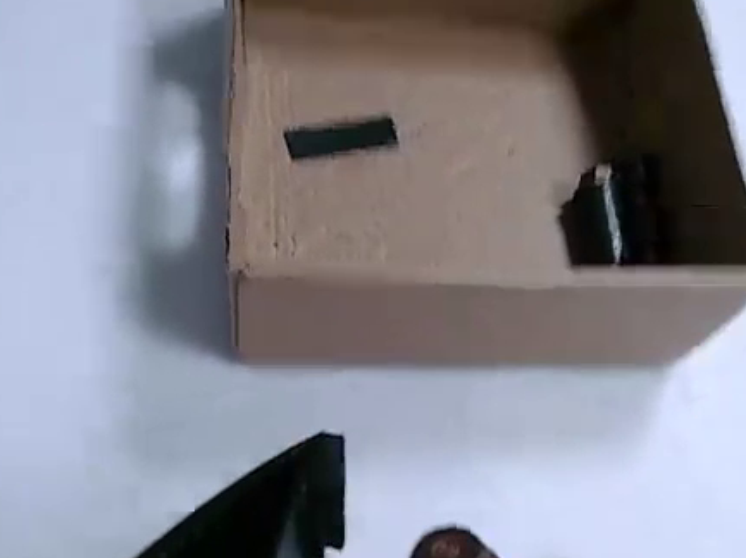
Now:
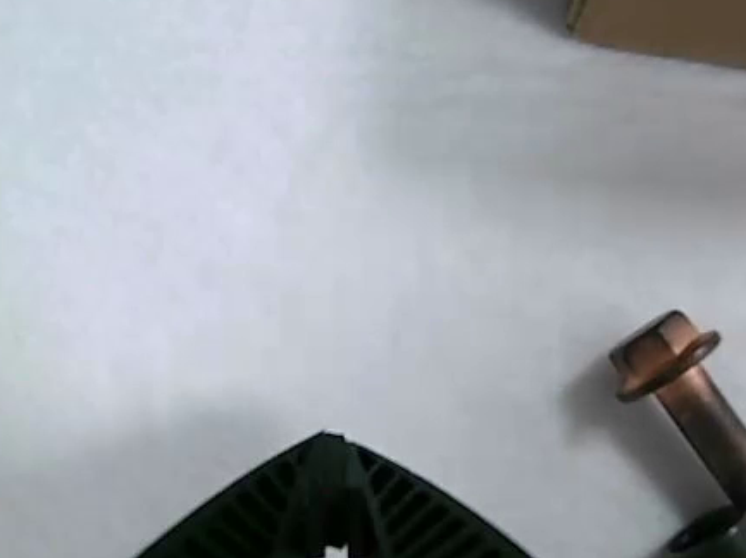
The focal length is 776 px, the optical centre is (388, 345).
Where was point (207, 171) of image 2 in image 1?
[26, 466]
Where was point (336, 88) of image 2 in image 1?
[105, 402]
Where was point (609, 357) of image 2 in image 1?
hidden
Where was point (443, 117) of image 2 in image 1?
[173, 410]
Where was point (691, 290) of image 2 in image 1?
hidden
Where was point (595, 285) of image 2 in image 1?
hidden
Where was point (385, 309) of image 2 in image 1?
[144, 532]
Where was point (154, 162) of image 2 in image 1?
out of view
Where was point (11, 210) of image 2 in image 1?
out of view
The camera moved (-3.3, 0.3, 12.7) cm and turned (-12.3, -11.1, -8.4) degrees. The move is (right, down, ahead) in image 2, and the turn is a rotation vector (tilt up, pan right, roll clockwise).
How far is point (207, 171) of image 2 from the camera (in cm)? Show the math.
In image 1: (26, 466)
Lens distortion: small
With the camera's turn undone = (26, 466) rotated by (12.3, 11.1, 8.4) degrees = (196, 256)
Disparity in y = 256 - 171 = 85 px
Pixels from centre = 256 - 345 = -89 px
Depth = (focal length * move down - pixels from centre * move ahead) / disparity = (776 * 0.3 - (-89) * 12.7) / 85 = (232.8 - (-1130.3)) / 85 = 1363.1 / 85 = 16.0 cm
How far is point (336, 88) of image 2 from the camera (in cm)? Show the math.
In image 1: (105, 402)
Lens distortion: small
With the camera's turn undone = (105, 402) rotated by (12.3, 11.1, 8.4) degrees = (271, 206)
Disparity in y = 206 - 88 = 118 px
Pixels from centre = 206 - 345 = -139 px
Depth = (focal length * move down - pixels from centre * move ahead) / disparity = (776 * 0.3 - (-139) * 12.7) / 118 = (232.8 - (-1765.3)) / 118 = 1998.1 / 118 = 16.9 cm
